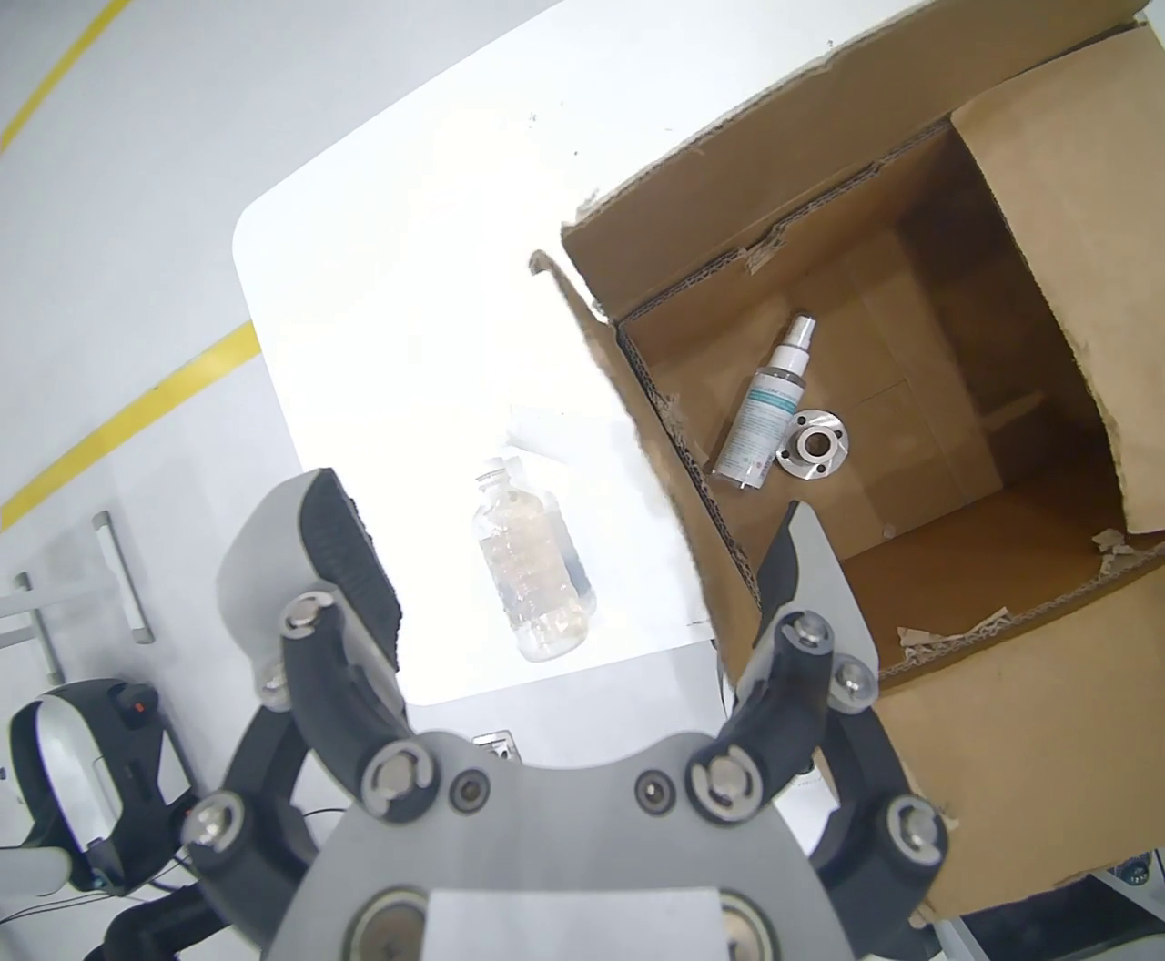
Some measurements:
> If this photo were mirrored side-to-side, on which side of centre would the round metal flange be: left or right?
left
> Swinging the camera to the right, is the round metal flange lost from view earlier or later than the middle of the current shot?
later
